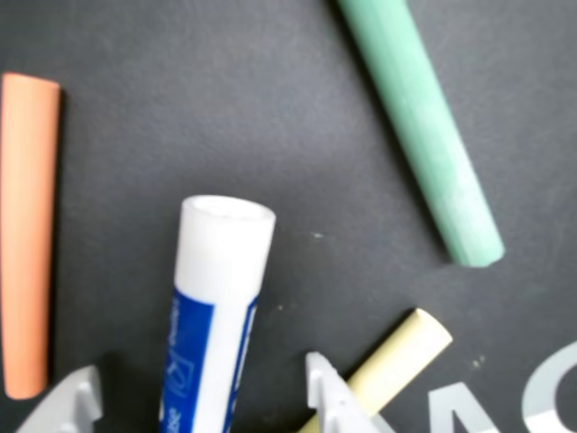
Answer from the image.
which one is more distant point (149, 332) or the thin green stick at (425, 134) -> point (149, 332)
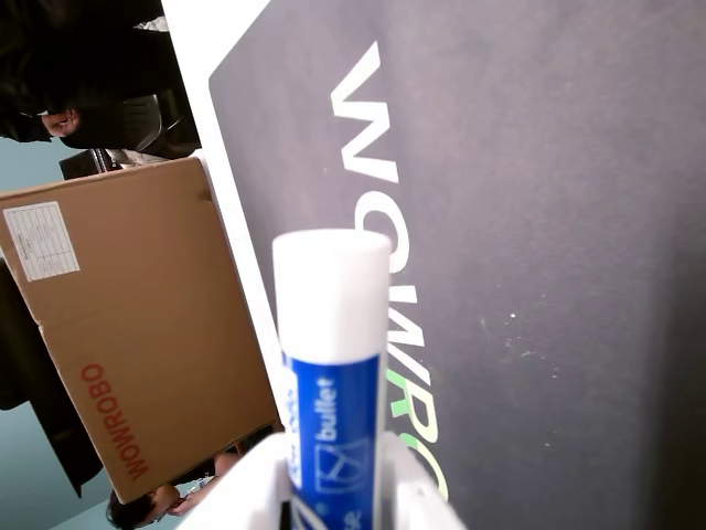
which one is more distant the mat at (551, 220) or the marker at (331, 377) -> the mat
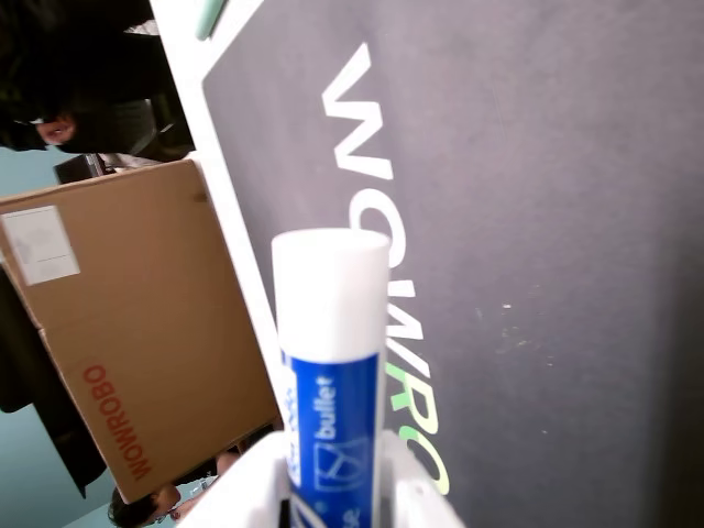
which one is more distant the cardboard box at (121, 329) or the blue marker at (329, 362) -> the cardboard box
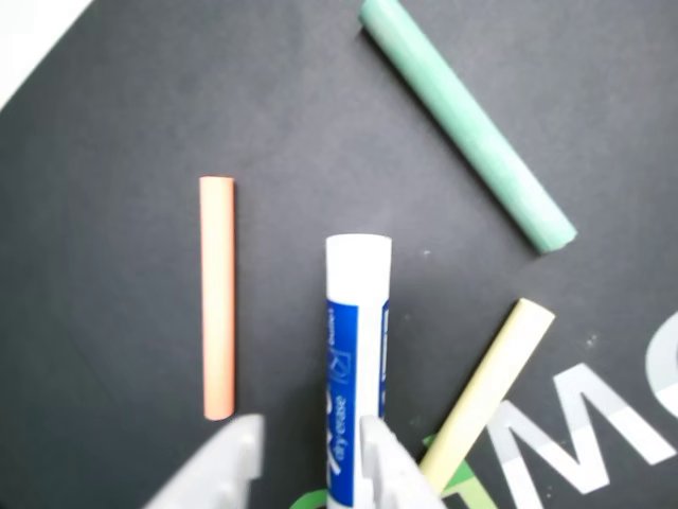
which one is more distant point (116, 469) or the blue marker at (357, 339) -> point (116, 469)
